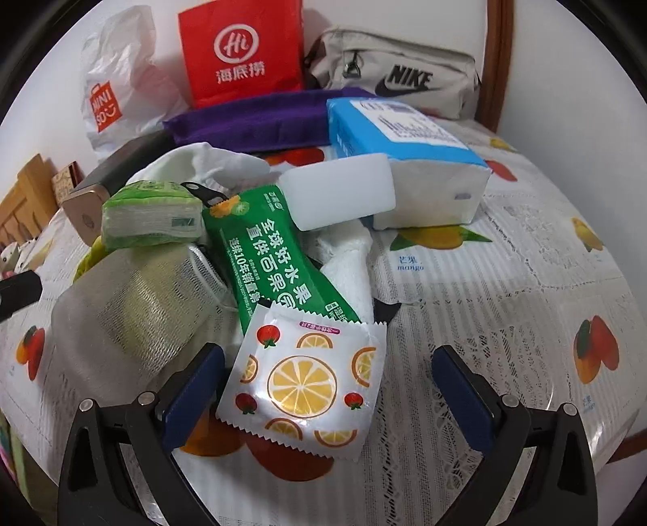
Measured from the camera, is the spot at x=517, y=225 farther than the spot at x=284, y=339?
yes
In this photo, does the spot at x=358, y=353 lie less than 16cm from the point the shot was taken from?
yes
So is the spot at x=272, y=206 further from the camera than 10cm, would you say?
yes
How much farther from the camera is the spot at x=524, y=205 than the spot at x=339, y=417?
11.0cm
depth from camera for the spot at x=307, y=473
7.7cm
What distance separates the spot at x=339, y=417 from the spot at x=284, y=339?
4.1cm
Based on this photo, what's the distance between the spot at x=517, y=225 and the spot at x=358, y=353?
19.0cm
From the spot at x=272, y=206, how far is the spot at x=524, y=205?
25.0cm
